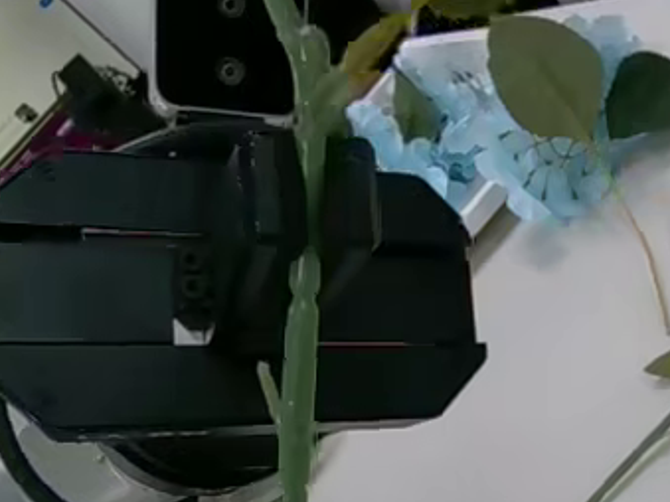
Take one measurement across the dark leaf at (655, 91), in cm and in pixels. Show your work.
Real size ≈ 6.3 cm
Endpoints: (648, 53), (662, 128)
Size in pixels = sqrt((662 - 648)^2 + (128 - 53)^2) = 76 px
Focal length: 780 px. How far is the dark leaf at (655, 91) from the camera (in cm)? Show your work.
Distance = focal length * real size / size in pixels = 780 * 6.3 / 76 = 64.7 cm
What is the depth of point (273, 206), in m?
0.144
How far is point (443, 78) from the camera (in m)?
0.828
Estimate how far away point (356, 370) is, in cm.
19.2
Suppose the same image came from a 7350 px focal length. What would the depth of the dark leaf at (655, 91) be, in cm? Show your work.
Distance = focal length * real size / size in pixels = 7350 * 6.3 / 76 = 609.3 cm
